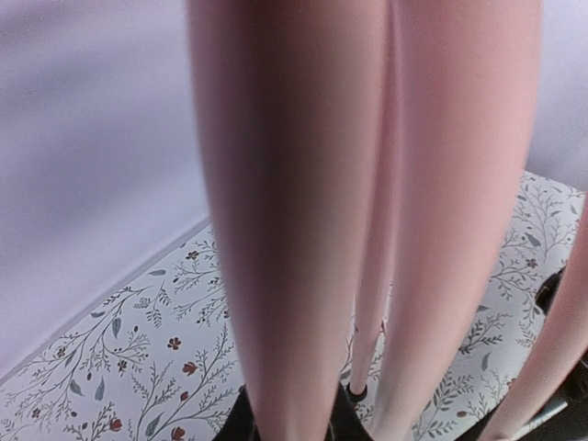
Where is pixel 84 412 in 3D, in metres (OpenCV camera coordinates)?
(-0.228, 0.215, 0.247)

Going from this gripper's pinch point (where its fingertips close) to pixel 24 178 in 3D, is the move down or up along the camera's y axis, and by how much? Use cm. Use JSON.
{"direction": "up", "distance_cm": 9.8}

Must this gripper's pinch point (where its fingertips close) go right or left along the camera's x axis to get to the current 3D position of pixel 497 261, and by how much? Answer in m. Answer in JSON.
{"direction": "right", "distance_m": 0.266}

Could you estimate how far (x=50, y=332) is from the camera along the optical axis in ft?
1.111

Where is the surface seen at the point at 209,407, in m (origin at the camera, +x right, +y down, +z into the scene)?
(-0.078, 0.183, 0.256)

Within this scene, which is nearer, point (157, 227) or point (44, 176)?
point (44, 176)

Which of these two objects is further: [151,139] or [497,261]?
[151,139]

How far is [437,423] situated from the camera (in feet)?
0.698

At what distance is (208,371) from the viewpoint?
288mm

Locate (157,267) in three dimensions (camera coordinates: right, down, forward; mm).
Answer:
(-194, 74, 422)

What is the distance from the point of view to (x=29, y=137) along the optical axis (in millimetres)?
273

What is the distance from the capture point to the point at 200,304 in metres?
0.362

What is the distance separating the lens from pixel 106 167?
364 mm

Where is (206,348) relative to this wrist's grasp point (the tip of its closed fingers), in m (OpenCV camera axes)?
(-0.093, 0.091, 0.218)

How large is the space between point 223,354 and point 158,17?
0.435 m

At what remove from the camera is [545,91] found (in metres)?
0.419

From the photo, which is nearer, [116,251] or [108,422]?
[108,422]

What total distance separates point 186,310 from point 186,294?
25 mm

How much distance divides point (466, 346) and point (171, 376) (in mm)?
307

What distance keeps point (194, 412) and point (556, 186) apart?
664mm

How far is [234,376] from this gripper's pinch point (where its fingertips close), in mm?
224

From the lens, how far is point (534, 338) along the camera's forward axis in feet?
0.818

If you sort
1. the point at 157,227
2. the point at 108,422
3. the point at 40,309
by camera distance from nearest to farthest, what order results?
1. the point at 108,422
2. the point at 40,309
3. the point at 157,227

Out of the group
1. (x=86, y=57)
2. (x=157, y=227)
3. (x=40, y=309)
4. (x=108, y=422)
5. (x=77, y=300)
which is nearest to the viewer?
(x=108, y=422)

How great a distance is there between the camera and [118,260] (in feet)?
1.362

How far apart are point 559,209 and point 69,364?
30.00 inches

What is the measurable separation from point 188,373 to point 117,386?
90mm
